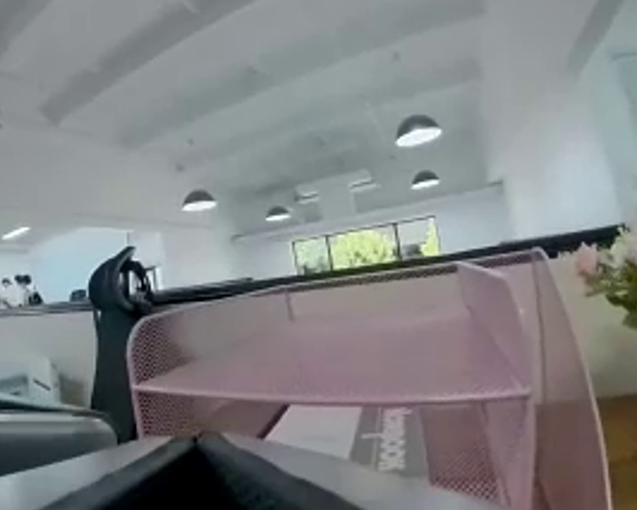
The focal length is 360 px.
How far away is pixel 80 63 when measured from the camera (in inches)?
122.01

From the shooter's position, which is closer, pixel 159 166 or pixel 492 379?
pixel 492 379

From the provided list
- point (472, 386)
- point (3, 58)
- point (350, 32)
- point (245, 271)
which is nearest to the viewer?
point (472, 386)

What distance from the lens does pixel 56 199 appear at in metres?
4.256

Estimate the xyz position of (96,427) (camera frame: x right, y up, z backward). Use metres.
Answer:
(-0.065, -0.055, -0.091)

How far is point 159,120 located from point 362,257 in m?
3.946

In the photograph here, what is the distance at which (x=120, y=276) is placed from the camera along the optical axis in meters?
0.779

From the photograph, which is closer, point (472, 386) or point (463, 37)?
point (472, 386)

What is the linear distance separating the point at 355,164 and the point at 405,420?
6.199m

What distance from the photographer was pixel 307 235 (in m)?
6.188

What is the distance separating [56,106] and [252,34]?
2.658 metres

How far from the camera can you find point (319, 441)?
0.291 m

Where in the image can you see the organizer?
(398, 348)

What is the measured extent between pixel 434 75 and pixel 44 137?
5.547 metres

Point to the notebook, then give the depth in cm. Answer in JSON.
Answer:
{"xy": [360, 434], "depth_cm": 30.0}

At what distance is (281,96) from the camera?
467.0cm

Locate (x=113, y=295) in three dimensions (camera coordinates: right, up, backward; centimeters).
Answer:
(-49.1, -10.3, -77.8)

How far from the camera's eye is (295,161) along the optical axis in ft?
19.728

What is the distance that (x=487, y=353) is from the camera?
0.714 ft
